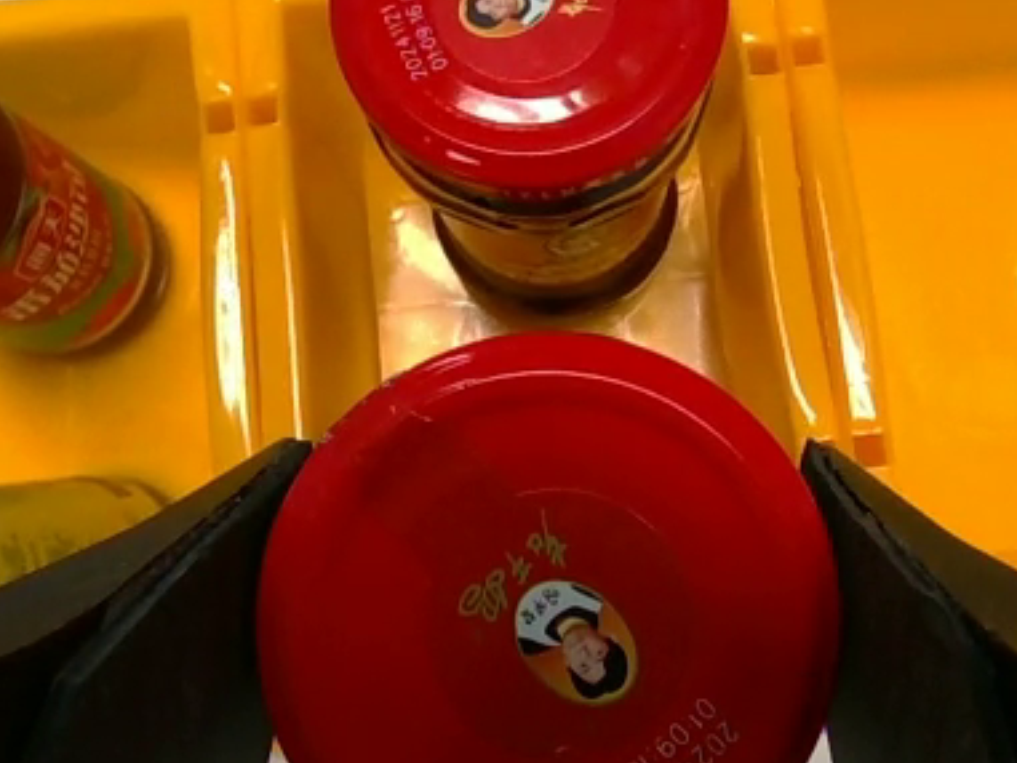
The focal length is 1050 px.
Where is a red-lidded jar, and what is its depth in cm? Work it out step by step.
Location: (553, 609)
Edge pixels: (260, 625), (836, 625)
Apparent span = 836 - 260 = 576 px
True span ≈ 6.4 cm
Distance from the camera = focal length * true span / apparent span = 1050 * 6.4 / 576 = 11.7 cm
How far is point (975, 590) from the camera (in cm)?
9.2
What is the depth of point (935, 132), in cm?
30.7
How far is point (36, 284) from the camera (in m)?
0.235
